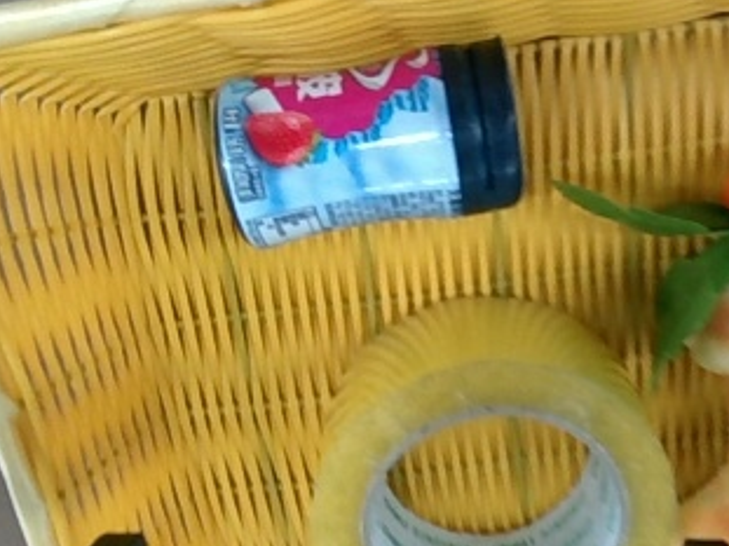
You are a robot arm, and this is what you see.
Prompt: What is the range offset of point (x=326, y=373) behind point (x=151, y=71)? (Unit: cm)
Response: by 6.4cm

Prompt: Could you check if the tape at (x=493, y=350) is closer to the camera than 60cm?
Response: Yep

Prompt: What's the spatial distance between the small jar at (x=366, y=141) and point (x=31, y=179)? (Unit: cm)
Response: That's roughly 9.6cm.

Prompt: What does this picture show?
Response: It shows a yellow woven basket holding a roll of clear yellowish tape, a small container with a strawberry on its label, and some green leaves at the right edge.

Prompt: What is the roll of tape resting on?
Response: a yellow woven surface

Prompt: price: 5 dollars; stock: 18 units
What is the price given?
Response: 5 dollars

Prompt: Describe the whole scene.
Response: A close view looks down onto a yellow woven basket. A light blue and pink container with a dark lid lies on its side near the top, and a roll of clear yellowish tape sits below it. Green leaves and part of something orange and pale come in from the right edge.

